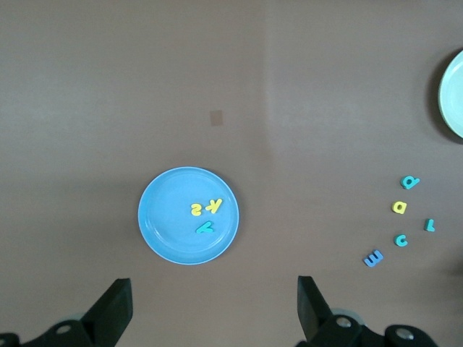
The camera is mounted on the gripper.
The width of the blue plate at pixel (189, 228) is 196 mm.
